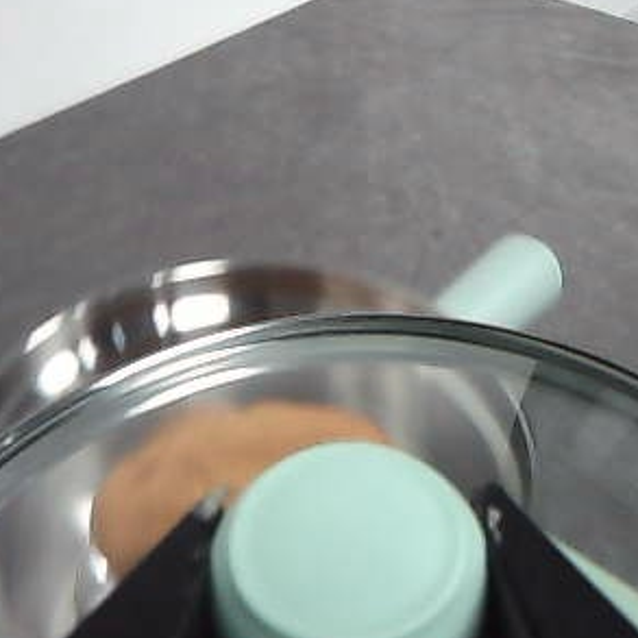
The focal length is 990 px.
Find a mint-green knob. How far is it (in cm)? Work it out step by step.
Position in the image: (349, 580)
Edge pixels: (214, 599), (483, 583)
Span in pixels = sqrt((483 - 214)^2 + (599 - 583)^2) = 269 px
True span: about 2.8 cm
Depth = focal length * true span / span in pixels = 990 * 2.8 / 269 = 10.3 cm
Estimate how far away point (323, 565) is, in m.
0.103
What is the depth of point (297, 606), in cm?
9.9
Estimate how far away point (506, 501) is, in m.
0.114
